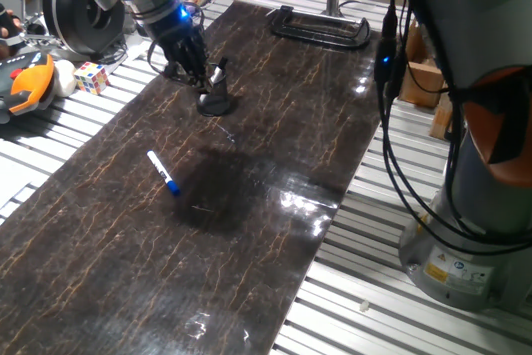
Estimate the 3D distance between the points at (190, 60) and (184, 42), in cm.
3.0
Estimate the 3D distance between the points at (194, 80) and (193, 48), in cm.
5.3
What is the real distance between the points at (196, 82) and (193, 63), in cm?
3.9
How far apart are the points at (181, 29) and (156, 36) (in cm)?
4.1
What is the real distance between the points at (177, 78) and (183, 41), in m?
0.06
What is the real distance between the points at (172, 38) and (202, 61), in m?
0.10
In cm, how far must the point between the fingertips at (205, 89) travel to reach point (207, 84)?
1.1
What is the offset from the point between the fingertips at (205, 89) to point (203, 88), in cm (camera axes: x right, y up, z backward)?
-0.1, -0.2, 1.8
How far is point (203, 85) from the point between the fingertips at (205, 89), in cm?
2.5
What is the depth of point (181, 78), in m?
0.76
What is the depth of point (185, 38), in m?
0.77
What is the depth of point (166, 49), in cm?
73.9
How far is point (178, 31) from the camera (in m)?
0.72
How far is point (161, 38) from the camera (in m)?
0.72
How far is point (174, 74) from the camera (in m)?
0.74
